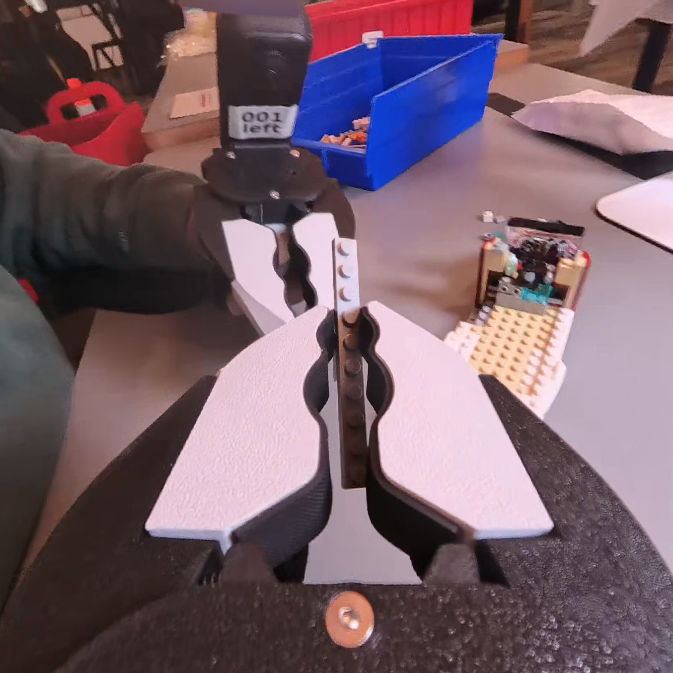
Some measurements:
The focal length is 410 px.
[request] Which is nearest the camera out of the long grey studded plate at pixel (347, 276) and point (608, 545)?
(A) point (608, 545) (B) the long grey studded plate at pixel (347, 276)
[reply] A
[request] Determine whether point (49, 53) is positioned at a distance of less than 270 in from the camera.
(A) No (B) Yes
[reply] B
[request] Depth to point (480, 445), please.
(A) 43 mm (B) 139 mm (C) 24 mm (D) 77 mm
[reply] D
